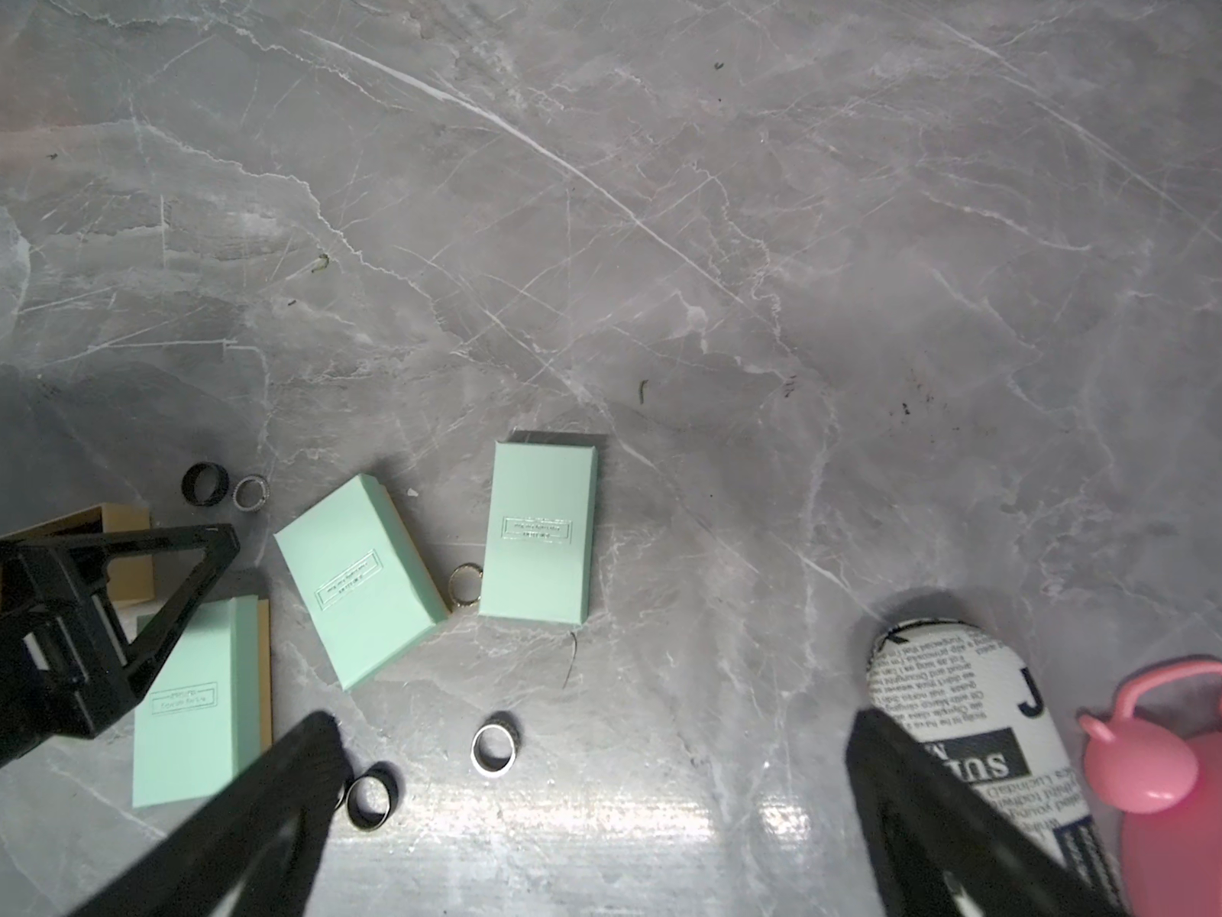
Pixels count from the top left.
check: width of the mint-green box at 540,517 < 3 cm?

No

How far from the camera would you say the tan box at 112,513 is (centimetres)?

Estimated at 27.6 cm.

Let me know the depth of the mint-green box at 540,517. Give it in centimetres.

Somewhere near 25.0 cm.

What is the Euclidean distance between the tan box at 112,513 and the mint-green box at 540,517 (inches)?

I'd say 9.2 in.

